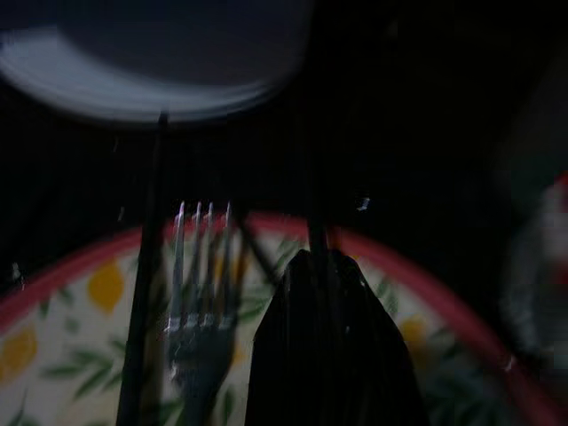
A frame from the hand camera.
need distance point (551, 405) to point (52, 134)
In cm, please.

25.0 cm

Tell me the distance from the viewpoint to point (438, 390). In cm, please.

11.4 cm

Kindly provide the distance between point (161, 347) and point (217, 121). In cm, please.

13.5 cm

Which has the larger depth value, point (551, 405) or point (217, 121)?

point (217, 121)

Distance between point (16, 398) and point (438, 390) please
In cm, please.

13.2 cm

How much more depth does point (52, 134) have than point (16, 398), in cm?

8.5 cm

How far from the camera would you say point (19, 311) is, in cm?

12.6 cm

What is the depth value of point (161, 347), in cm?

11.0 cm

